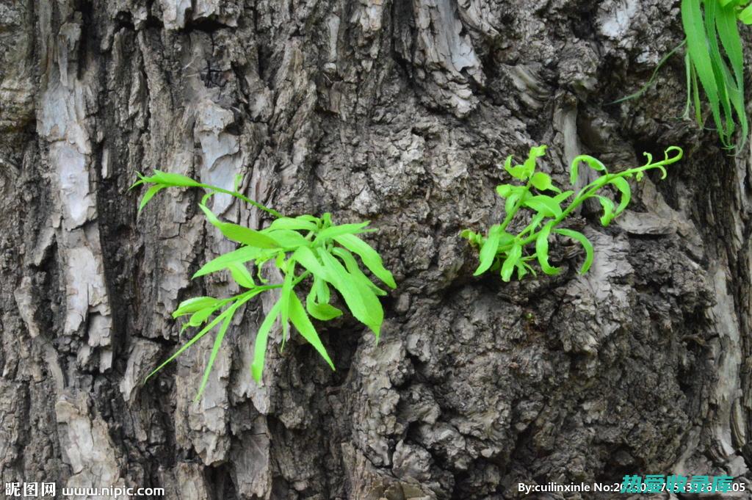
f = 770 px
Looking through the camera, the point at (725,248) is about 65.1 cm away.
The range from the camera to the thin stem at (594,189) is 49.6 cm.
Along the camera's viewing axis, the point at (330,54) is 55.2 cm out.
In camera coordinates, the point at (415,264) has a depth of 53.4 cm.
The estimated depth of the point at (716,214) from the camera is 65.1 cm.
The straight-line distance between the thin stem at (594,189) and the point at (725,248) is 22.2 cm.
